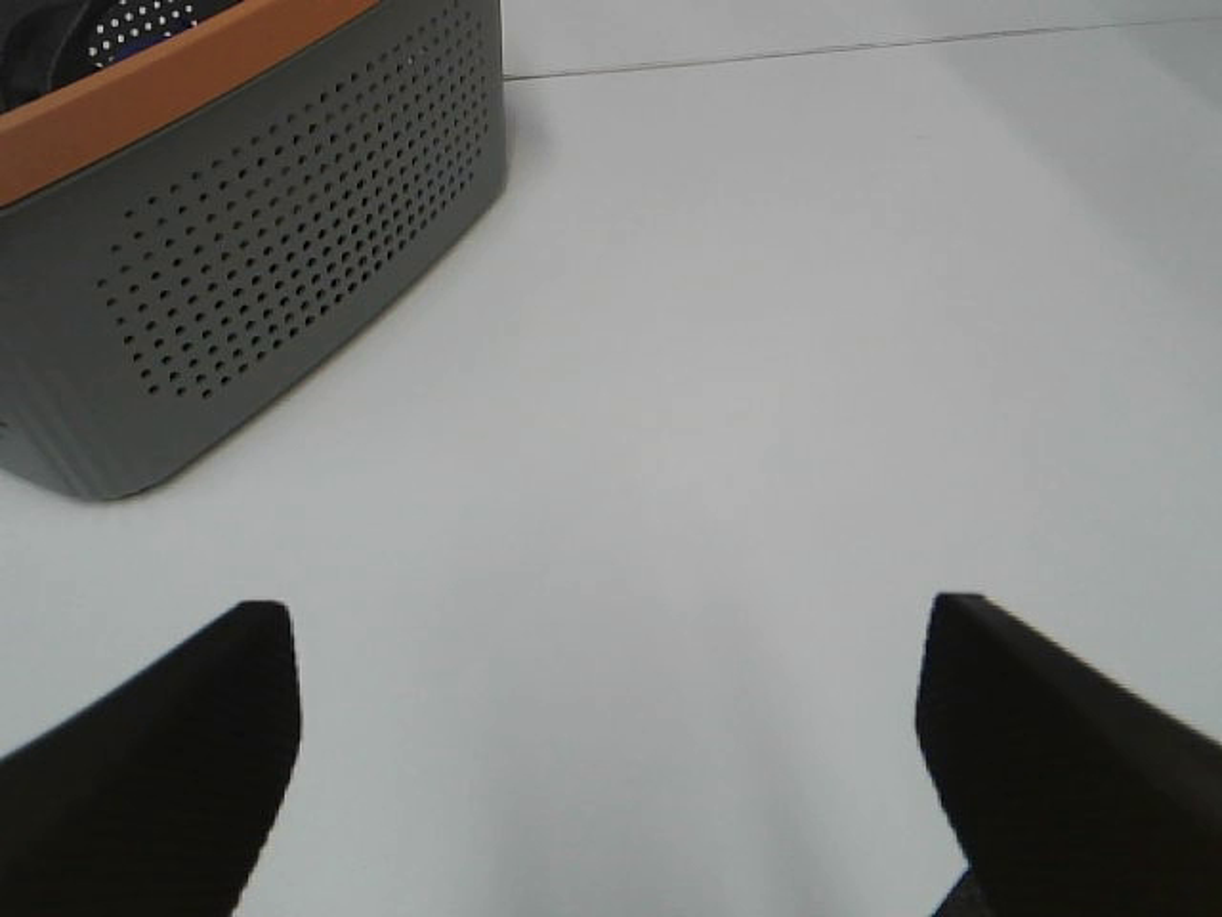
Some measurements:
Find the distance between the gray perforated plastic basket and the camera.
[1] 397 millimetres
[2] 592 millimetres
1

